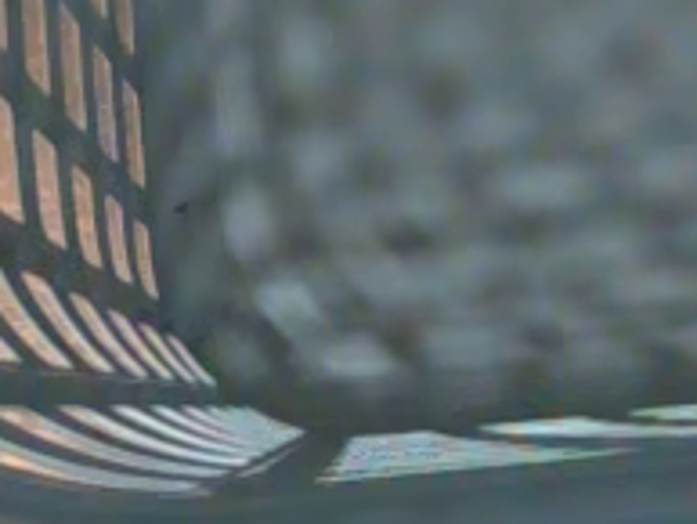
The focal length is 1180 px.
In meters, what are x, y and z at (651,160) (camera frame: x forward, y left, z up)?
(0.318, -0.081, 0.027)

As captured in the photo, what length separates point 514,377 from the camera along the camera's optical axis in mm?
303

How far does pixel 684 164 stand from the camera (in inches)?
12.51

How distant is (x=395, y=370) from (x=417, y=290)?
2.2cm

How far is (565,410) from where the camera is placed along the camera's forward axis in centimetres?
30.1

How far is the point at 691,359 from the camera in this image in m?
0.30

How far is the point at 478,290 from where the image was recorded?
0.31 m

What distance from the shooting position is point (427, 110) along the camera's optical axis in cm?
32.1

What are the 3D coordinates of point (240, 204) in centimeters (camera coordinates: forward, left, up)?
(31.4, 2.9, 1.5)

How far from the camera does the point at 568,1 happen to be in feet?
1.08

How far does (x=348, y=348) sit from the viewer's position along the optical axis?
30.5 centimetres

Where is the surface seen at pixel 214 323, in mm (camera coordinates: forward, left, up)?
(305, 35, -16)

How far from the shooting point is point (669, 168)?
31.8 cm
